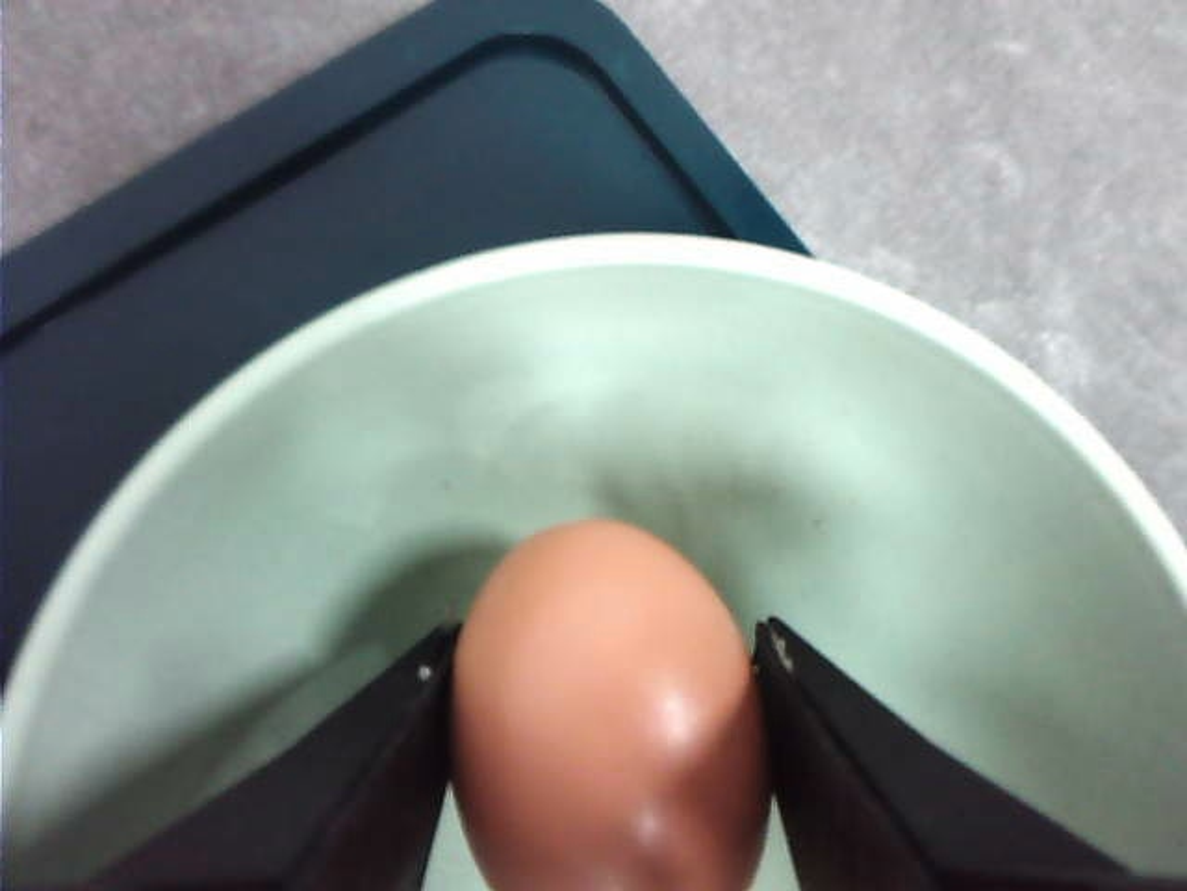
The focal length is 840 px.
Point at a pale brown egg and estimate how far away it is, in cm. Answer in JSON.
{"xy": [612, 756], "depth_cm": 9.9}
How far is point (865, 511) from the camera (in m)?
0.127
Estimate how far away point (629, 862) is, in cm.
9.7
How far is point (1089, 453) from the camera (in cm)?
10.0
